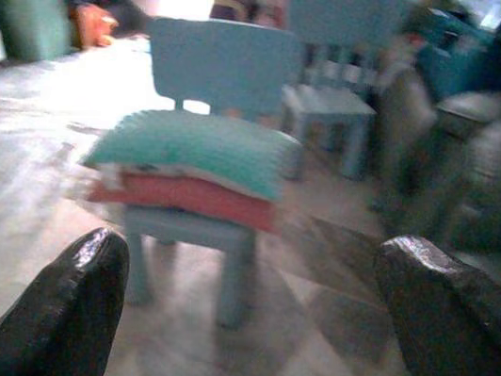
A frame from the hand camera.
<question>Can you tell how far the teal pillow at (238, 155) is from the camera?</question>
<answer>That's 80.2 centimetres.</answer>
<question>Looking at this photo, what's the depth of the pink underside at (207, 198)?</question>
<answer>Depth: 84.4 centimetres.</answer>
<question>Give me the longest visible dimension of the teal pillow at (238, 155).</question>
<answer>It's 39.1 centimetres long.</answer>
